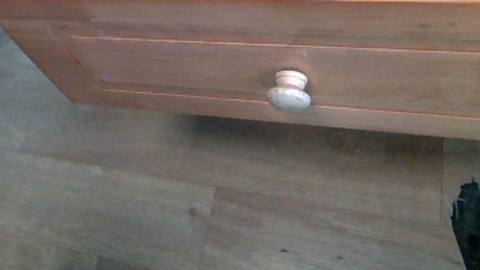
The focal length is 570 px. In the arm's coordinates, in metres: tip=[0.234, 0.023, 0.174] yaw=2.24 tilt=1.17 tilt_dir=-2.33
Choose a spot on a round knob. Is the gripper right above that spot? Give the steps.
Round knob: at (288, 92)
Spot straight below the gripper: below the image
Gap right in the image ≈ 0.005 m
Gap up in the image ≈ 0.134 m
Image right, in the arm's axes = (cos(yaw), sin(yaw)) = (cos(2.24), sin(2.24)) = (-0.620, 0.784)
Image up, in the arm's axes = (-sin(yaw), cos(yaw)) = (-0.784, -0.620)
Move = gap right × image right + gap up × image up = 0.005 × (-0.620, 0.784) + 0.134 × (-0.784, -0.620) = (-0.108, -0.079) m
New position = tip + move = (0.234, 0.023) + (-0.108, -0.079) = (0.126, -0.056) m
Distance to move = √((-0.108)² + (-0.079)²) = 0.134 m
Lined up (within 0.02 m)? 0.134 ≥ 0.02, so no
